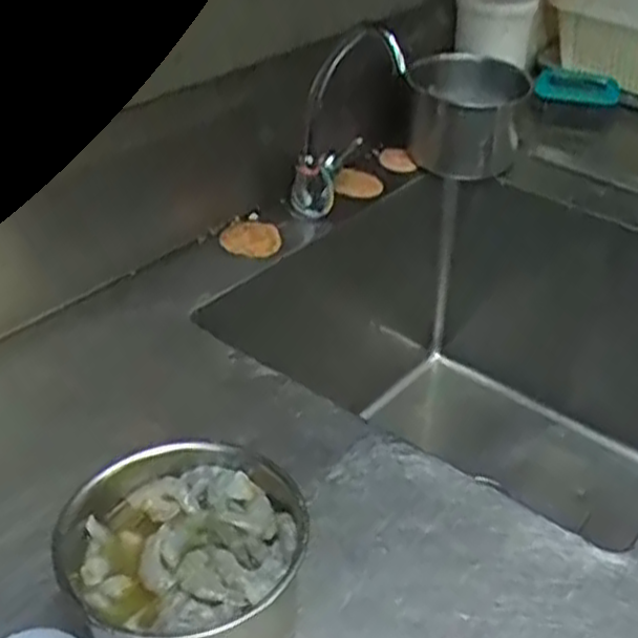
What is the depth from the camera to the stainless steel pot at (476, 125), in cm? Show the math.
Edges: (407, 83), (531, 83)
Physical span parallel to the image plane ≈ 17.7 cm
Apparent span = 531 − 407 = 124 px
Focal length ≈ 800 px
Depth = focal length × physical span ÷ apparent span = 800 × 17.7 ÷ 124 = 114.2 cm
